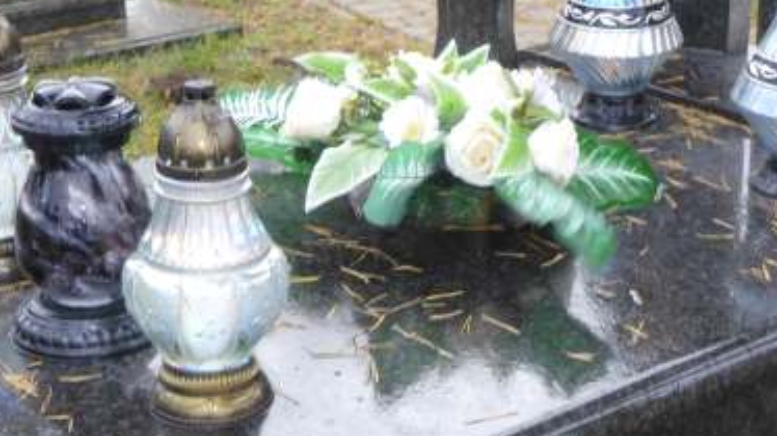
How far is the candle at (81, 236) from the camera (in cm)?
184.1
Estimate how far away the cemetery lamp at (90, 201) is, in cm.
184.1
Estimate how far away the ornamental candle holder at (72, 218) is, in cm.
184.1
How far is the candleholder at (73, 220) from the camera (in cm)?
184.1
